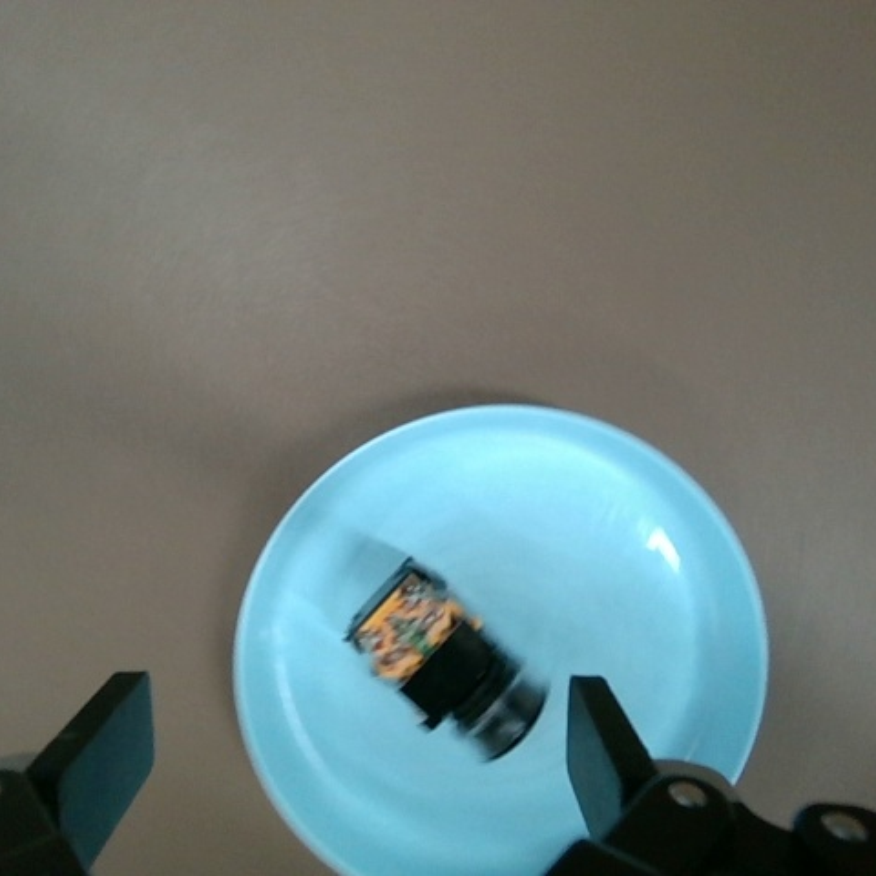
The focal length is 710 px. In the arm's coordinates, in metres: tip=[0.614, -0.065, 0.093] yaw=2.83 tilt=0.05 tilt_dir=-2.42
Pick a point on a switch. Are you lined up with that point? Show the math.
Switch: at (435, 650)
Spot straight below the gripper: (368, 620)
Error right in the picture ≈ 0.022 m
Error up in the picture ≈ -0.010 m
Picture right, in the arm's axes = (cos(yaw), sin(yaw)) = (cos(2.83), sin(2.83)) = (-0.952, 0.307)
Picture up, in the arm's axes = (-sin(yaw), cos(yaw)) = (-0.307, -0.952)
Move = error right × picture right + error up × picture up = 0.022 × (-0.952, 0.307) + (-0.010) × (-0.307, -0.952) = (-0.018, 0.016) m
Target = tip + move = (0.614, -0.065) + (-0.018, 0.016) = (0.596, -0.049) m
Distance to move = √((-0.018)² + 0.016²) = 0.024 m
Lined up (within 0.02 m)? 0.024 ≥ 0.02, so no
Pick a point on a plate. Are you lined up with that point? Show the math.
Plate: at (579, 528)
Spot straight below the gripper: (368, 620)
Error right in the picture ≈ 0.077 m
Error up in the picture ≈ 0.026 m
Picture right, in the arm's axes = (cos(yaw), sin(yaw)) = (cos(2.83), sin(2.83)) = (-0.952, 0.307)
Picture up, in the arm's axes = (-sin(yaw), cos(yaw)) = (-0.307, -0.952)
Move = error right × picture right + error up × picture up = 0.077 × (-0.952, 0.307) + 0.026 × (-0.307, -0.952) = (-0.081, -0.001) m
Target = tip + move = (0.614, -0.065) + (-0.081, -0.001) = (0.533, -0.066) m
Distance to move = √((-0.081)² + (-0.001)²) = 0.081 m
Lined up (within 0.02 m)? 0.081 ≥ 0.02, so no
